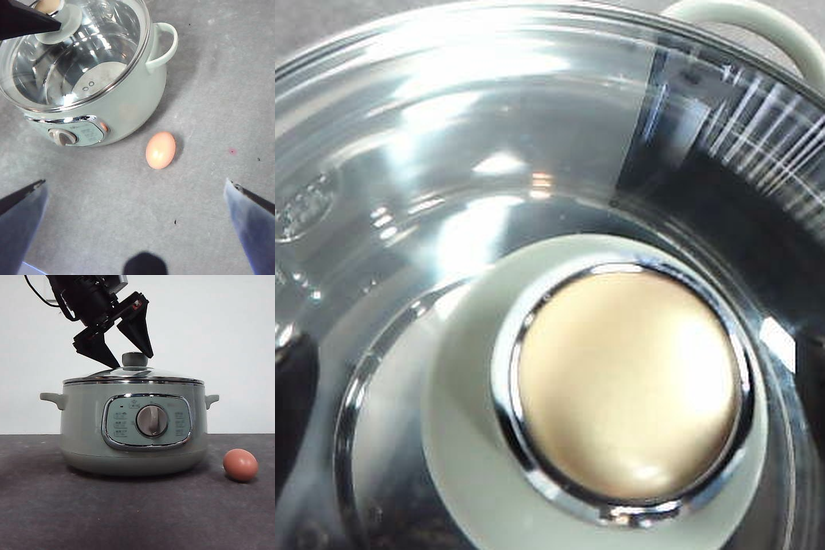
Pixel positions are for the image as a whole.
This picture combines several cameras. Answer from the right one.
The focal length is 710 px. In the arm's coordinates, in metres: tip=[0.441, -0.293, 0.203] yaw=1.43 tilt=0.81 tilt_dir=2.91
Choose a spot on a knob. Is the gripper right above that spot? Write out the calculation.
Knob: at (627, 402)
Spot straight below the gripper: (556, 353)
Error right in the picture ≈ 0.011 m
Error up in the picture ≈ -0.009 m
Picture right, in the arm's axes = (cos(yaw), sin(yaw)) = (cos(1.43), sin(1.43)) = (0.140, 0.990)
Picture up, in the arm's axes = (-sin(yaw), cos(yaw)) = (-0.990, 0.140)
Move = error right × picture right + error up × picture up = 0.011 × (0.140, 0.990) + (-0.009) × (-0.990, 0.140) = (0.010, 0.010) m
Target = tip + move = (0.441, -0.293) + (0.010, 0.010) = (0.451, -0.283) m
Length of the move = √(0.010² + 0.010²) = 0.014 m
Lined up (within 0.02 m)? 0.014 < 0.02, so yes
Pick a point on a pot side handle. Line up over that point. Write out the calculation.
Pot side handle: at (749, 22)
Spot straight below the gripper: (556, 353)
Error right in the picture ≈ 0.075 m
Error up in the picture ≈ 0.136 m
Picture right, in the arm's axes = (cos(yaw), sin(yaw)) = (cos(1.43), sin(1.43)) = (0.140, 0.990)
Picture up, in the arm's axes = (-sin(yaw), cos(yaw)) = (-0.990, 0.140)
Move = error right × picture right + error up × picture up = 0.075 × (0.140, 0.990) + 0.136 × (-0.990, 0.140) = (-0.124, 0.093) m
Target = tip + move = (0.441, -0.293) + (-0.124, 0.093) = (0.317, -0.200) m
Length of the move = √((-0.124)² + 0.093²) = 0.155 m
Already lined up (within 0.02 m)? 0.155 ≥ 0.02, so no
